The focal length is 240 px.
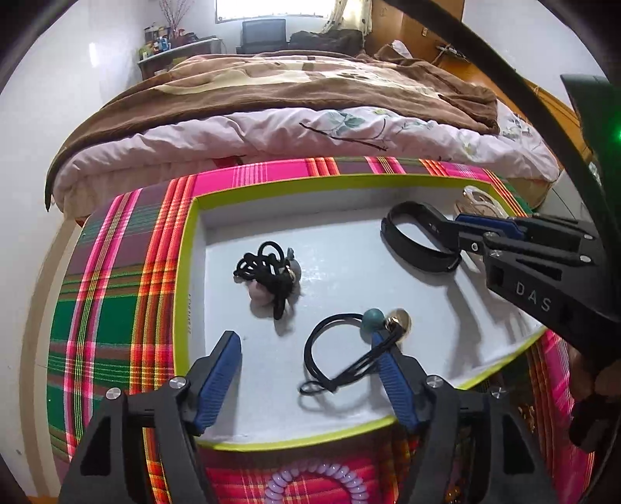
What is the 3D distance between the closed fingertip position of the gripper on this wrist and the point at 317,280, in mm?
36

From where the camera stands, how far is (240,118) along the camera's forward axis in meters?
0.407

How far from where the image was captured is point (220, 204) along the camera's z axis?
0.511ft

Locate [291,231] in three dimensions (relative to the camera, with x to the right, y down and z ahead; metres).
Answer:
(-0.012, -0.029, 0.173)

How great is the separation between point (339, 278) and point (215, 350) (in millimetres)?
90

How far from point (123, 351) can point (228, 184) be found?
0.551 feet

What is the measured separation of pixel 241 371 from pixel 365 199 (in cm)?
15.1

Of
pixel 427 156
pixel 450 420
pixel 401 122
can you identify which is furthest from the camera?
pixel 427 156

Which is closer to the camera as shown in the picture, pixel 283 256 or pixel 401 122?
pixel 283 256

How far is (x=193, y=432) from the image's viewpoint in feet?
0.197

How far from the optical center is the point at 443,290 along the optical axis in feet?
0.497

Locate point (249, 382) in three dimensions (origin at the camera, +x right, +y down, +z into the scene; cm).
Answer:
(-3.1, 6.0, 11.6)

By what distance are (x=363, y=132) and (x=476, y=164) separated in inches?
14.15

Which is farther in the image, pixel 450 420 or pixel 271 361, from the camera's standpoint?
pixel 271 361

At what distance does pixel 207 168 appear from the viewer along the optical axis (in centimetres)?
45.0

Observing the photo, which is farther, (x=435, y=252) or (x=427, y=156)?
(x=427, y=156)

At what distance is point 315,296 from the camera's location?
145mm

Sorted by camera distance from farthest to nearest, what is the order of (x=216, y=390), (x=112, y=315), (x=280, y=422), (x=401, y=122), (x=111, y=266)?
(x=401, y=122) → (x=111, y=266) → (x=112, y=315) → (x=280, y=422) → (x=216, y=390)

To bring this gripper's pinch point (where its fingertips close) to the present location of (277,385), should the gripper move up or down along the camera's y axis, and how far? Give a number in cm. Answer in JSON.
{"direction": "down", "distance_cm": 2.6}

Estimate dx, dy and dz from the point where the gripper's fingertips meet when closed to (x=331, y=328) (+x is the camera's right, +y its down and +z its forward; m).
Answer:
(0.014, -0.002, 0.004)

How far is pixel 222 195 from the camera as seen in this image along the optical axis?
0.500 feet

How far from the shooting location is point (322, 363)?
0.123m

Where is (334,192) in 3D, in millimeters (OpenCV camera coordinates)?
(20, -59, 171)

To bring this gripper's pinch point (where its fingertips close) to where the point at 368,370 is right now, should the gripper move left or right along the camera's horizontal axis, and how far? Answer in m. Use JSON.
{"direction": "right", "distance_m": 0.034}

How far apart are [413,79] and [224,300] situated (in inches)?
61.44

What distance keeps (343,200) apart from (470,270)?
11.9 centimetres

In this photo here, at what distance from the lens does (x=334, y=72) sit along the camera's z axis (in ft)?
2.471
